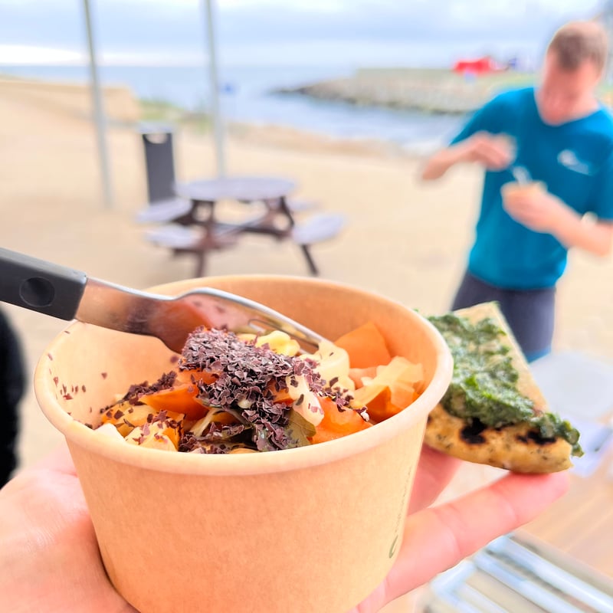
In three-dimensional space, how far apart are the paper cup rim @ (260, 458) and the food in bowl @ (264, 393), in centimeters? My estimate is 3.4 centimeters.
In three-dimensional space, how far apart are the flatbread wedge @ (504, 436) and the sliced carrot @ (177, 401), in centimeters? My estimate is 13.8 centimeters.
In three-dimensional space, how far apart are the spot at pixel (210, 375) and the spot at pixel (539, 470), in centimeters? My estimate is 14.6 centimeters.
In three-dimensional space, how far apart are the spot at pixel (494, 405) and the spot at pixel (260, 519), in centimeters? My estimate is 13.0 centimeters.
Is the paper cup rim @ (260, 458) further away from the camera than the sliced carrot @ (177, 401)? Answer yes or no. No.
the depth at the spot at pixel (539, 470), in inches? About 14.3 inches.
